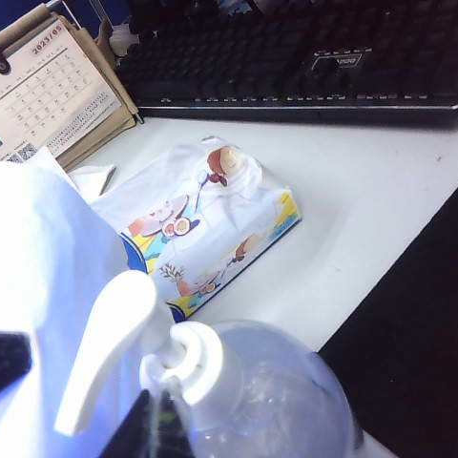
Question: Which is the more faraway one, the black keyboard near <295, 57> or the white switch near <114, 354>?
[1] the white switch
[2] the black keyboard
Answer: 2

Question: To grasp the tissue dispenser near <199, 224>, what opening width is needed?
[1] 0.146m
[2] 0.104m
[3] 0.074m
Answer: 2

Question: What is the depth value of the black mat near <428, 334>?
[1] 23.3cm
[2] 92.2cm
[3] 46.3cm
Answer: 1

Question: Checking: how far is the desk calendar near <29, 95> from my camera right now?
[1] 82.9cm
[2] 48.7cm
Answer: 2

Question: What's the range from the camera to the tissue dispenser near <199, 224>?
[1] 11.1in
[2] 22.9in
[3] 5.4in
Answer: 1

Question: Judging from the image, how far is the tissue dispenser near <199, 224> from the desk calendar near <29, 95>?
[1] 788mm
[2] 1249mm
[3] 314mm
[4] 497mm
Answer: 3

